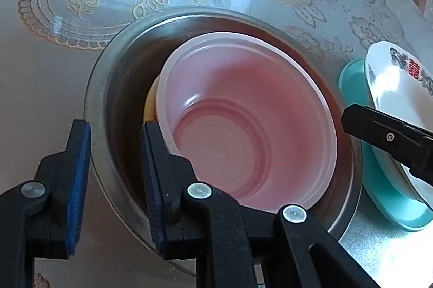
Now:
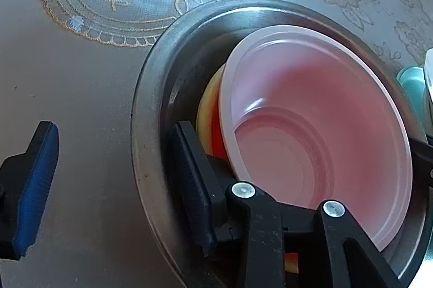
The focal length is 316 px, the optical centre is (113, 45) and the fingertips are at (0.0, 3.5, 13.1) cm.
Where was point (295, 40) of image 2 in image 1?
[230, 44]
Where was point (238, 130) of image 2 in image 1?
[182, 120]
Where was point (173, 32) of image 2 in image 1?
[118, 39]
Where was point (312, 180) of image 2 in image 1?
[253, 158]
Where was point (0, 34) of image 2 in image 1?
out of view
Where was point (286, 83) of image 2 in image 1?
[225, 79]
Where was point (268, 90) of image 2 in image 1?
[207, 86]
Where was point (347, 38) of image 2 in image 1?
[281, 40]
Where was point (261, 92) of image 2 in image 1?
[201, 87]
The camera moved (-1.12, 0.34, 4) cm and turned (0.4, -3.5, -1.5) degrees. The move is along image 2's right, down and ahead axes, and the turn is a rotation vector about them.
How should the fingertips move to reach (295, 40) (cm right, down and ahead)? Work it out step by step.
Match in image 1: (230, 44)
Lens distortion: too large to triangulate
Depth by eye: about 14.3 cm
Right of the camera: about 9.4 cm
Down from the camera: about -0.3 cm
Offset = (right, down, depth) - fingertips = (9.4, -0.3, 14.3) - (0.0, 3.5, 13.1) = (9.4, -3.8, 1.2) cm
Between the fingers? no
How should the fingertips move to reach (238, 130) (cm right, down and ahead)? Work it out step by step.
Match in image 1: (182, 120)
Lens distortion: too large to triangulate
Depth by eye: about 15.8 cm
Right of the camera: about 6.8 cm
Down from the camera: about 4.7 cm
Offset = (right, down, depth) - fingertips = (6.8, 4.7, 15.8) - (0.0, 3.5, 13.1) = (6.8, 1.2, 2.7) cm
Between the fingers? no
